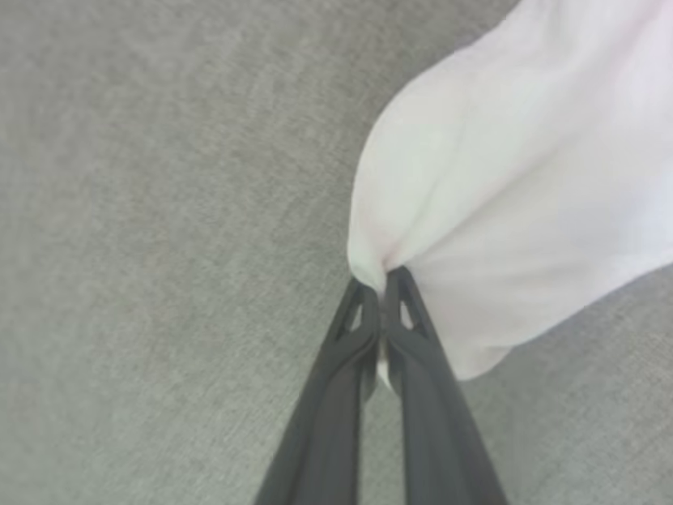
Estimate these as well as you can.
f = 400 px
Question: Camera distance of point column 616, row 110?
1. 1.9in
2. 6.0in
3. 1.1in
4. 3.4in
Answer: 4

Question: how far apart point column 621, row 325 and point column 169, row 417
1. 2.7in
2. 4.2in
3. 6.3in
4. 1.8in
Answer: 3

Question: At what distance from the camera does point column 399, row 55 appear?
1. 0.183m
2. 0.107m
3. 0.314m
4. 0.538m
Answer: 2

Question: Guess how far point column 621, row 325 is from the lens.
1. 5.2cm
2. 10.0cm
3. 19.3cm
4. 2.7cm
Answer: 2

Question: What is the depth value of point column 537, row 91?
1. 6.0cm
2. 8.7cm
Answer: 2

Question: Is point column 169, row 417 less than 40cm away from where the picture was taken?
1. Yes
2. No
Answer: 1

